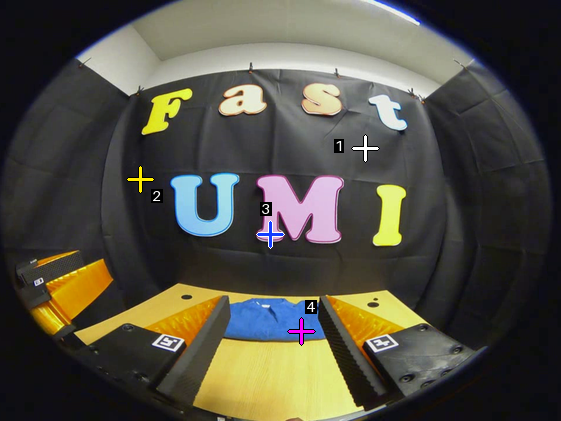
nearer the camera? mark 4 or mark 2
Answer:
Mark 4
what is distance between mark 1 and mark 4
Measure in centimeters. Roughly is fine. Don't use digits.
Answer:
Eighty-nine centimetres
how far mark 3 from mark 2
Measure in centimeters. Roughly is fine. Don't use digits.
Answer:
Seventy-eight centimetres
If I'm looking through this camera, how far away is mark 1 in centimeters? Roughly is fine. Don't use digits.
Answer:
Seventy-seven centimetres
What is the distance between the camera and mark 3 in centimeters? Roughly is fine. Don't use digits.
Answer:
Eighty centimetres
